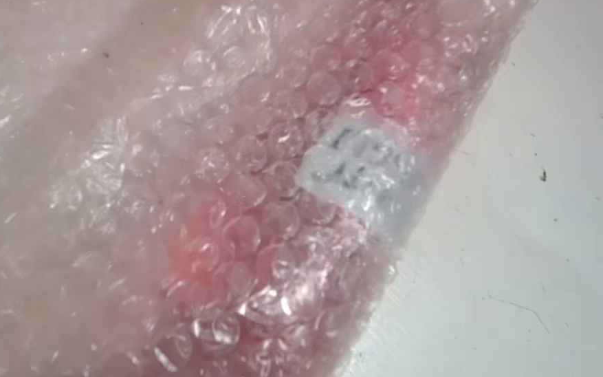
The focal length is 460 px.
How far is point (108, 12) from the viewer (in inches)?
6.15

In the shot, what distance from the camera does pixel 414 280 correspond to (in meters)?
0.196

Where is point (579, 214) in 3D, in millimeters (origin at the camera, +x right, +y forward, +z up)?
(135, 258, -12)

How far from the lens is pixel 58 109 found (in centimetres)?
13.9

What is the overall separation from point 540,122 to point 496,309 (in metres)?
0.102

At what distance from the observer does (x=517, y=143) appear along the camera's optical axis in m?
0.250

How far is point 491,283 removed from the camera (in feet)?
0.711

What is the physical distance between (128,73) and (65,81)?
2.2cm

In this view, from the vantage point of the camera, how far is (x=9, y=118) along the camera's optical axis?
13.1cm

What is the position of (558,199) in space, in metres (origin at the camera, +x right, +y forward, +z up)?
(0.124, 0.254, -0.004)

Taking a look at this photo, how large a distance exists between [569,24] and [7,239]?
31.9 centimetres

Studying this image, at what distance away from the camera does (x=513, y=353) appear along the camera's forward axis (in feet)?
0.695

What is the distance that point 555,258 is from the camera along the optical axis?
241 mm

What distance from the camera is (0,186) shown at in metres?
0.125

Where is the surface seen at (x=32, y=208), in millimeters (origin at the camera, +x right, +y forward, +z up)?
(-82, 128, -6)
